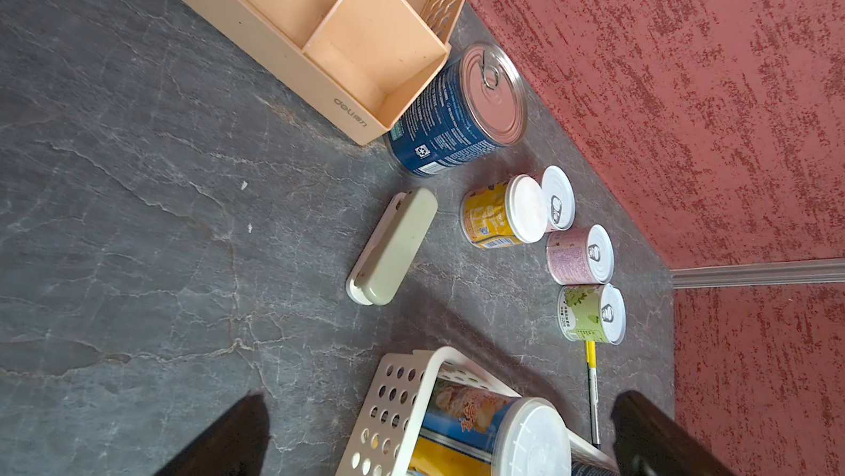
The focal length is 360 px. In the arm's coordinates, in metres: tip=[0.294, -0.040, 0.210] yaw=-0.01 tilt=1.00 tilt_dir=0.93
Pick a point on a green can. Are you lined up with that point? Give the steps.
Green can: at (591, 306)
Where the gripper would land, going straight down: (233, 353)
Gap right in the picture ≈ 0.409 m
Gap up in the picture ≈ 0.033 m
Picture right, in the arm's axes = (cos(yaw), sin(yaw)) = (cos(-0.01), sin(-0.01)) = (1.000, -0.010)
Picture up, in the arm's axes = (-sin(yaw), cos(yaw)) = (0.010, 1.000)
Move = gap right · picture right + gap up · picture up = 0.409 · (1.000, -0.010) + 0.033 · (0.010, 1.000) = (0.409, 0.029) m
Goal = tip + move = (0.294, -0.040) + (0.409, 0.029) = (0.703, -0.011) m
Distance to move = √(0.409² + 0.029²) = 0.410 m
Lined up (within 0.02 m)? 0.410 ≥ 0.02, so no
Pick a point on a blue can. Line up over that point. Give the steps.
Blue can: at (463, 119)
Where the gripper would land, going straight down: (233, 353)
Gap right in the picture ≈ 0.114 m
Gap up in the picture ≈ 0.161 m
Picture right, in the arm's axes = (cos(yaw), sin(yaw)) = (cos(-0.01), sin(-0.01)) = (1.000, -0.010)
Picture up, in the arm's axes = (-sin(yaw), cos(yaw)) = (0.010, 1.000)
Move = gap right · picture right + gap up · picture up = 0.114 · (1.000, -0.010) + 0.161 · (0.010, 1.000) = (0.116, 0.160) m
Goal = tip + move = (0.294, -0.040) + (0.116, 0.160) = (0.410, 0.120) m
Distance to move = √(0.116² + 0.160²) = 0.198 m
Already lined up (within 0.02 m)? 0.198 ≥ 0.02, so no
